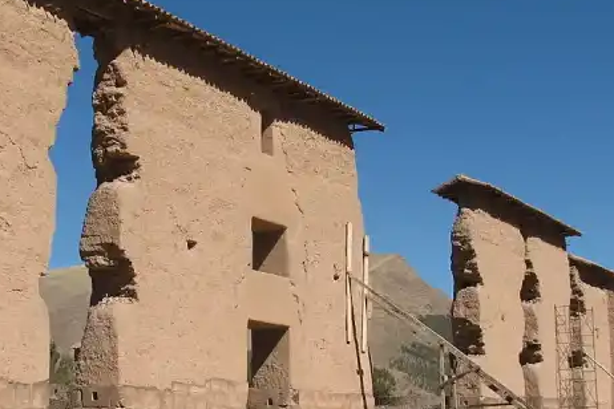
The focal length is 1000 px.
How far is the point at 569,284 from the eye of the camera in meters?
33.4

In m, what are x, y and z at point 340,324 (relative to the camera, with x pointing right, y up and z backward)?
(0.72, -2.56, -21.24)

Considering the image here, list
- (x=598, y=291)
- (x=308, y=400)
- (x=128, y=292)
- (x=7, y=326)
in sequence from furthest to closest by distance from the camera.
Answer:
1. (x=598, y=291)
2. (x=308, y=400)
3. (x=128, y=292)
4. (x=7, y=326)

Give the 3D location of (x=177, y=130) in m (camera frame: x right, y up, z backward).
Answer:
(-2.21, 1.26, -17.01)

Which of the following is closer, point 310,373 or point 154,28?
point 154,28

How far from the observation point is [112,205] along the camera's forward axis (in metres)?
15.4

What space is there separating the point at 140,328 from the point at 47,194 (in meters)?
2.66

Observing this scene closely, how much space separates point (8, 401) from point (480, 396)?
15.2 m

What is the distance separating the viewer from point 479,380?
25509 millimetres

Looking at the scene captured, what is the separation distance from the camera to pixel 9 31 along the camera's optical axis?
46.0 ft

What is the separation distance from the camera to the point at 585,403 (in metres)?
32.2

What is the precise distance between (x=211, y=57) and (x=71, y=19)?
11.5 ft

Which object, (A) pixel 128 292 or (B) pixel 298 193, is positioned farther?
(B) pixel 298 193

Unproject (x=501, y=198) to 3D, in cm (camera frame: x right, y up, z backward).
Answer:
(528, 15, -2776)

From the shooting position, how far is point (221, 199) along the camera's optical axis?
17.9m

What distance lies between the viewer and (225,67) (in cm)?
1858

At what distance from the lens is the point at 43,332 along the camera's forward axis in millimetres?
13539

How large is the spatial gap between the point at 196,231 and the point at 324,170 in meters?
5.21

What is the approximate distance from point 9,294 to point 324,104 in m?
9.88

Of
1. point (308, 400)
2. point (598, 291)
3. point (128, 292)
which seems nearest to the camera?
point (128, 292)

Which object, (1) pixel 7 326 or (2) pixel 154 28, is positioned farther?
(2) pixel 154 28

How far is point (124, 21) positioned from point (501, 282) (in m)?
15.2

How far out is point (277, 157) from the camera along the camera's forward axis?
65.6 ft
